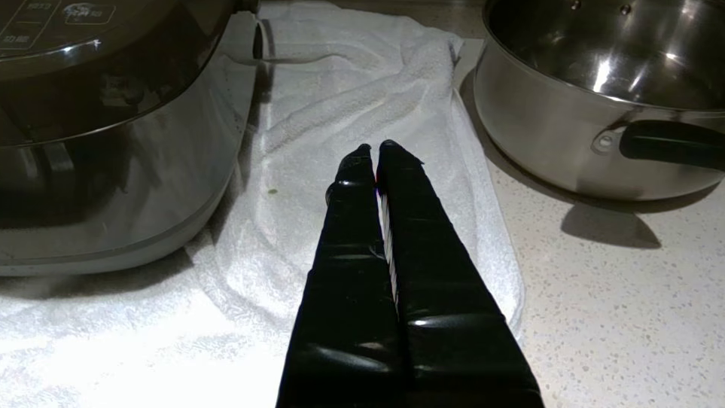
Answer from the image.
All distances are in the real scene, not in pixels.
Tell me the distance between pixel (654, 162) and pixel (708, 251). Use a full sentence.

Taking depth into account, pixel (654, 162) and pixel (708, 251) are 9.2 cm apart.

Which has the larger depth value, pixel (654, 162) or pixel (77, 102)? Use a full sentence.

Measured from the camera, the farther of pixel (654, 162) and pixel (77, 102) is pixel (654, 162).

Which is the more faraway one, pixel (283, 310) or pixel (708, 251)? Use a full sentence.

Of pixel (283, 310) and pixel (708, 251), the one farther from the camera is pixel (708, 251).

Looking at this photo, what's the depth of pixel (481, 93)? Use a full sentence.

The image puts pixel (481, 93) at a depth of 43.0 cm.

